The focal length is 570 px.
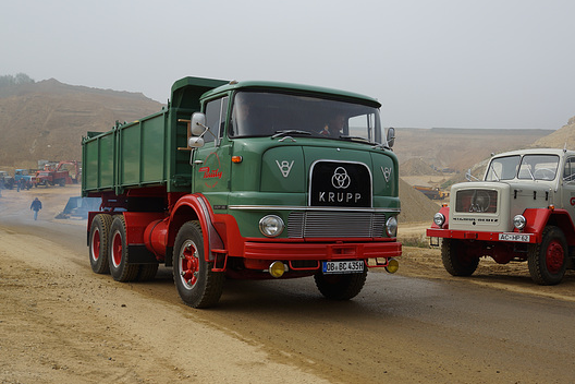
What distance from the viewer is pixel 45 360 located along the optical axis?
476cm

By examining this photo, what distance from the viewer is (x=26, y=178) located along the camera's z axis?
50.6 metres

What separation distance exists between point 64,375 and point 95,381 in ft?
0.88

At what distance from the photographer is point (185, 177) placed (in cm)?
849

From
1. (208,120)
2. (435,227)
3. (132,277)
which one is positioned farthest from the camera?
(435,227)

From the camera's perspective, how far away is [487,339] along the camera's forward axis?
20.2 ft

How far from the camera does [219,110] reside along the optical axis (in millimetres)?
7449

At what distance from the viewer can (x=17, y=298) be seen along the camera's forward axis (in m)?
7.49

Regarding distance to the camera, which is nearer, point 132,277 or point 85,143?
point 132,277

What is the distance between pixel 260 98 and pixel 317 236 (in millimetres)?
1843

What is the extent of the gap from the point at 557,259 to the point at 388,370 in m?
7.33

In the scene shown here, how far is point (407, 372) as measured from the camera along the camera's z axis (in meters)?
4.87

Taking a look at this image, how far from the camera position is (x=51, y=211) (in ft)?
127

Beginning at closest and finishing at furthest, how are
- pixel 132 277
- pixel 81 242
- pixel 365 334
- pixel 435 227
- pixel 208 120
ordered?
pixel 365 334 < pixel 208 120 < pixel 132 277 < pixel 435 227 < pixel 81 242

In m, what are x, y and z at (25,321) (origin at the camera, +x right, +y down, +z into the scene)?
(-2.81, 1.38, 6.15)

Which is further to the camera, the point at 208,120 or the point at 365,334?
the point at 208,120

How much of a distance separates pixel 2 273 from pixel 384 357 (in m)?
7.40

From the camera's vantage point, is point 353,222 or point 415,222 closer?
point 353,222

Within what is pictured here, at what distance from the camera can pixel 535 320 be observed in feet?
24.0

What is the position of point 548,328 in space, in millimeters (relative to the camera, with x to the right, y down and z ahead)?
(3096, 1622, 6810)

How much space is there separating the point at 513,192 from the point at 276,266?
6.25 m

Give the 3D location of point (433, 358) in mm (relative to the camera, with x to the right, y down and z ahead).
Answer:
(1362, 1544, 5334)

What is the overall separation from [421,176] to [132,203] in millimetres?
68915
